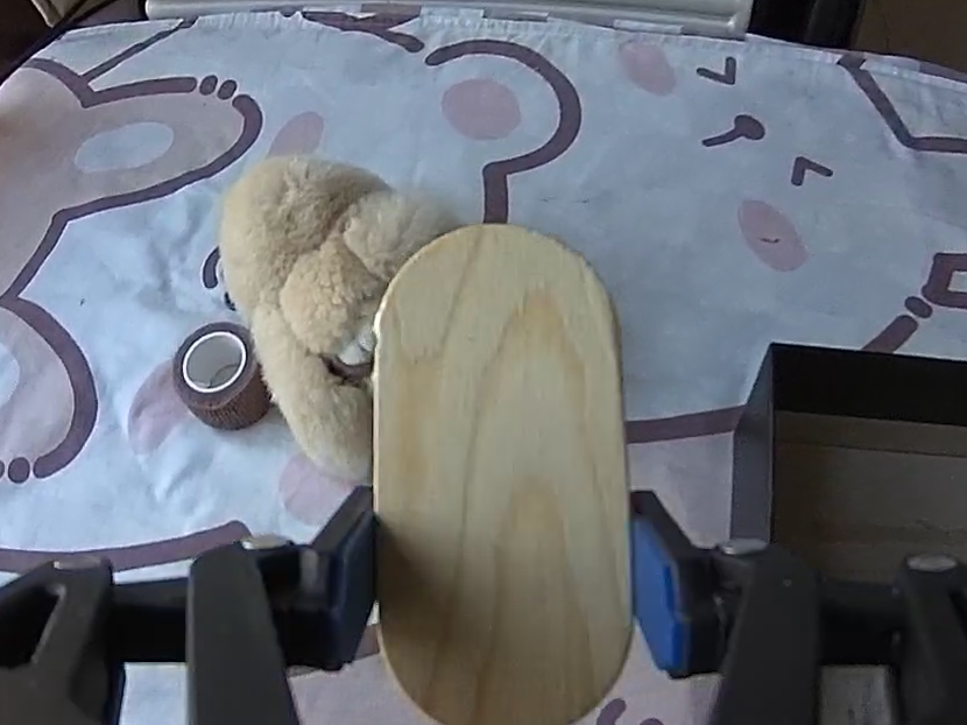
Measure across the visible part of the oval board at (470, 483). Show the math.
True span ≈ 3.7 cm
Edge pixels: (373, 487), (628, 479)
Span in pixels = √((628 - 373)² + (487 - 479)²) = 255 px
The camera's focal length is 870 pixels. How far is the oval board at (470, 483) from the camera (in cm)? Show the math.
Distance from the camera = focal length · true span / span in pixels = 870 · 3.7 / 255 = 12.6 cm
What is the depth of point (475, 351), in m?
0.130
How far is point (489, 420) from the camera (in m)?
0.128
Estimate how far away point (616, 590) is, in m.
0.121
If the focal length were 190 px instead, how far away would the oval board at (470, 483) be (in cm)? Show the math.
Distance from the camera = focal length · true span / span in pixels = 190 · 3.7 / 255 = 2.8 cm
